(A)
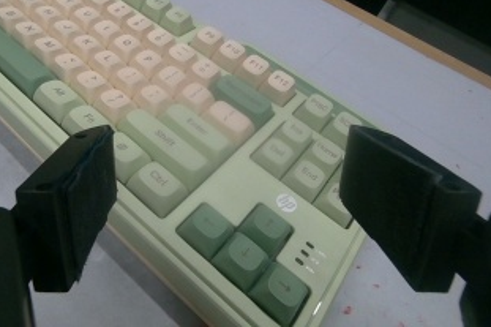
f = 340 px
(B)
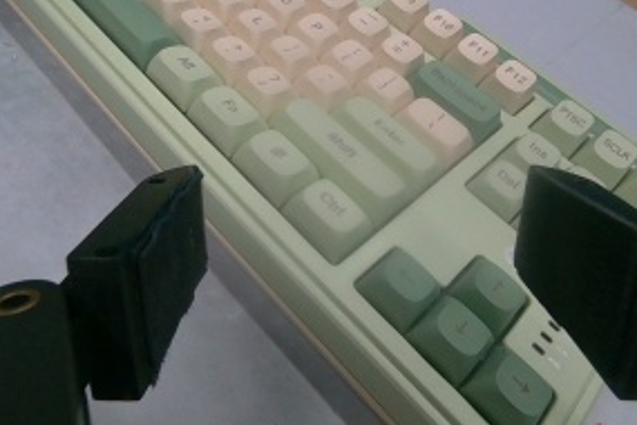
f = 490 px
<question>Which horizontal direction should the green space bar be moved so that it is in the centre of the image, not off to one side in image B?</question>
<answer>right</answer>
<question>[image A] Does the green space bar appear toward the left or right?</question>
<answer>left</answer>
